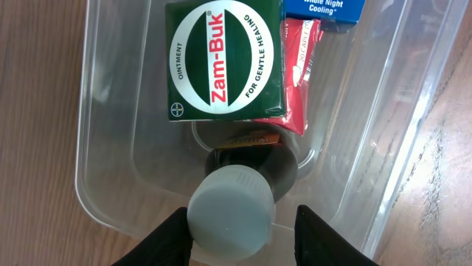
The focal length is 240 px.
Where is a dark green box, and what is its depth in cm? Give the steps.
Location: (225, 81)
Edge pixels: (167, 62), (281, 57)
Span in pixels = sqrt((281 - 167)^2 + (62 - 57)^2) = 114 px
Actual span ≈ 6.0 cm
Distance = focal length * actual span / span in pixels = 240 * 6.0 / 114 = 12.6 cm
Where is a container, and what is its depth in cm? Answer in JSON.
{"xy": [379, 65], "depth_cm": 16.9}
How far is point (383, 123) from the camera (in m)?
0.174
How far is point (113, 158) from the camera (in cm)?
22.6
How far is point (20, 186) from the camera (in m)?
0.254
